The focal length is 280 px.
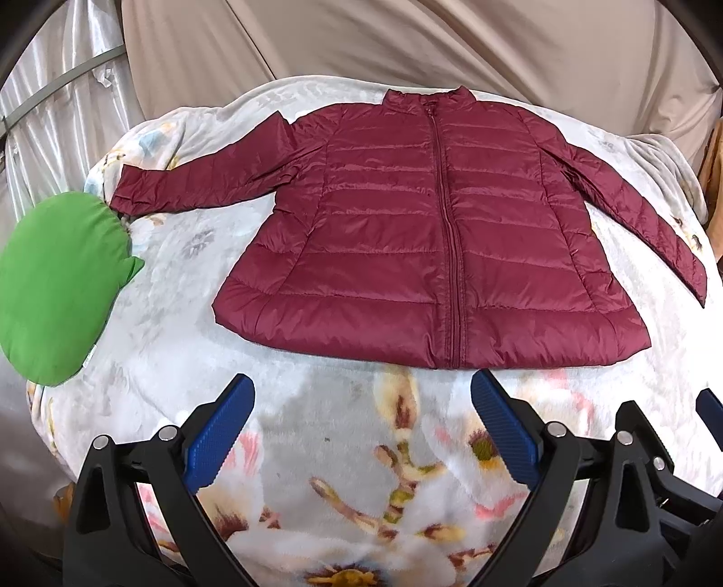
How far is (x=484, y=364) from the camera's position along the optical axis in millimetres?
285

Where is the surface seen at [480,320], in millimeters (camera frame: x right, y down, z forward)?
(141, 27, 307)

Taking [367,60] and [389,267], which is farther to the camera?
[367,60]

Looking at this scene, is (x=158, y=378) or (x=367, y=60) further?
(x=367, y=60)

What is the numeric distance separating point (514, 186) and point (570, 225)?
0.130 metres

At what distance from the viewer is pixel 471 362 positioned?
286 millimetres

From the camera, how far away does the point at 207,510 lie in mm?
211

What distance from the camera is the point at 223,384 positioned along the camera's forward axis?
0.980ft

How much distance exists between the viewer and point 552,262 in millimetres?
358

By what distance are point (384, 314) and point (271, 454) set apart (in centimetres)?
20.3

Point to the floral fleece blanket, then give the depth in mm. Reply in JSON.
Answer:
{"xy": [343, 451], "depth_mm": 258}

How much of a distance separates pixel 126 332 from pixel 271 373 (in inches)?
10.77

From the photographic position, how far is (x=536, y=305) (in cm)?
31.1

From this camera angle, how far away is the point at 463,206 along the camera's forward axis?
418 millimetres

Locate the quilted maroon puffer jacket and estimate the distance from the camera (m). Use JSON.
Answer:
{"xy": [433, 235], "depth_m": 0.384}

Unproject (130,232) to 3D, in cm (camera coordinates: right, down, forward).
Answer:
(-47.2, -13.4, 41.8)

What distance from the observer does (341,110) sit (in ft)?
1.629

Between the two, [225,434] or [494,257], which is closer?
[225,434]

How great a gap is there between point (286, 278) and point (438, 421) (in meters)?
0.252
